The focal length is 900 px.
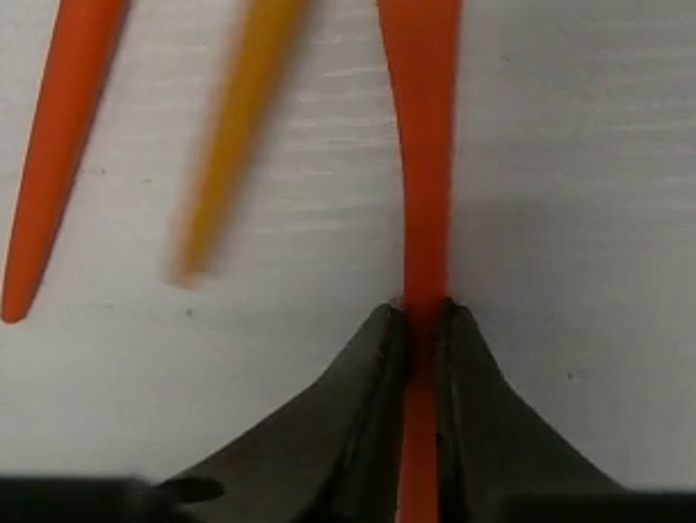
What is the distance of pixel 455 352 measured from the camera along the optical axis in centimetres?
12.0

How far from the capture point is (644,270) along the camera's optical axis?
139 mm

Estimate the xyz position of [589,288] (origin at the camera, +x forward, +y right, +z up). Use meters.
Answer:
(0.141, 0.039, -0.004)

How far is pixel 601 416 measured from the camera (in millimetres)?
150

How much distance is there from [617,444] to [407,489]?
3.8 cm

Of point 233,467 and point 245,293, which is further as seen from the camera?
point 245,293

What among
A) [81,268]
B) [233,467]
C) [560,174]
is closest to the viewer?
[233,467]

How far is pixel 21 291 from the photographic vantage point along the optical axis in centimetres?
15.6

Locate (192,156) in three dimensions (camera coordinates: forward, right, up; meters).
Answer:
(0.144, -0.024, 0.017)

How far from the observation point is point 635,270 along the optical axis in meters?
0.139

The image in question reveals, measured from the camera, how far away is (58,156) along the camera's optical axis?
0.145 meters

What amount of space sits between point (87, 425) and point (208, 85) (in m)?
0.068

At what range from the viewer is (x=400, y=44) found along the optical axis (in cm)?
13.2

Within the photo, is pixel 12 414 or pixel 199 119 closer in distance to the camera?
pixel 199 119

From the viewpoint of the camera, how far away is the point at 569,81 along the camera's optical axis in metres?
0.130

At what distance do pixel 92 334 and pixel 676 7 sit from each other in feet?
0.359

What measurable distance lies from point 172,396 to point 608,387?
7.6cm
